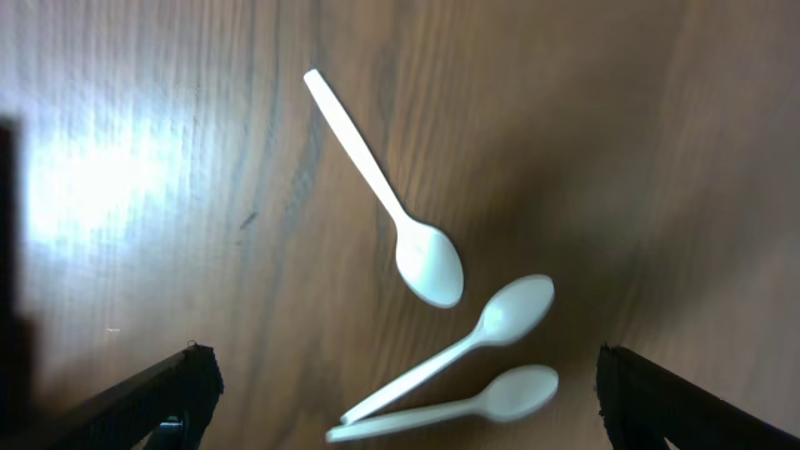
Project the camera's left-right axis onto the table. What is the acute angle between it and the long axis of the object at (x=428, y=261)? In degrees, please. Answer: 64
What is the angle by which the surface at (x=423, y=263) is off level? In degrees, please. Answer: 1
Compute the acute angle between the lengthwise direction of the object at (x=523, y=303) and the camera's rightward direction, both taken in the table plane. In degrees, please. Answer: 36
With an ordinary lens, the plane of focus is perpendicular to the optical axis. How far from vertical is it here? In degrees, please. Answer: 75
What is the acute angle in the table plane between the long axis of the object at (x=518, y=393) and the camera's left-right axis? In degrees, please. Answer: 12
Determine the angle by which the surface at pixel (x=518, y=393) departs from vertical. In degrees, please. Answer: 89
